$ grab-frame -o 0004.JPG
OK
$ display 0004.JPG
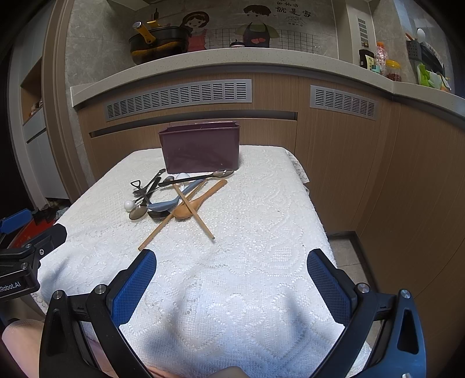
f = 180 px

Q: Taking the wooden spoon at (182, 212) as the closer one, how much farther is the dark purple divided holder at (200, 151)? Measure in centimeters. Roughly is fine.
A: around 10 cm
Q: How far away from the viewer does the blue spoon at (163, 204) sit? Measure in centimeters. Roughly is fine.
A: around 29 cm
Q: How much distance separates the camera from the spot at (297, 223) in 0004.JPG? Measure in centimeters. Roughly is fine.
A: around 26 cm
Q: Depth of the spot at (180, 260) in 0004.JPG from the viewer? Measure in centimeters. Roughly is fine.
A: around 21 cm
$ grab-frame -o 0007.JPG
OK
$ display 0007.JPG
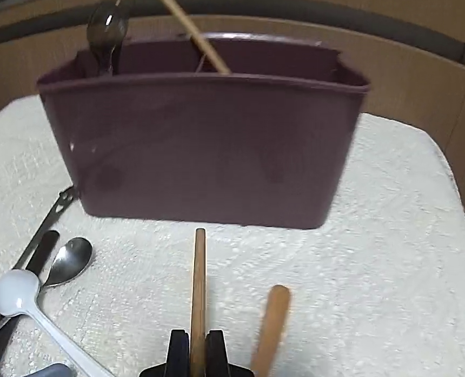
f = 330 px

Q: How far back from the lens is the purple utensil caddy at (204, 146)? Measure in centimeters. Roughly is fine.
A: around 18 cm
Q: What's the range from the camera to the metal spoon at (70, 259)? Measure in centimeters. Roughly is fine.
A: around 18 cm
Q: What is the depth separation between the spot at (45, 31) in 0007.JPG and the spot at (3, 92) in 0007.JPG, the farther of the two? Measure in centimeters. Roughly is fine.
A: around 6 cm
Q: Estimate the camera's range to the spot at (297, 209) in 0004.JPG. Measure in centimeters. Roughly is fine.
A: around 29 cm
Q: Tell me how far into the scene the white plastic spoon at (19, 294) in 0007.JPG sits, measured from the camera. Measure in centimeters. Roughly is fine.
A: around 17 cm
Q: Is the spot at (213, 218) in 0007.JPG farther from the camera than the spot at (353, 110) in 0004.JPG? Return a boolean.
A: false
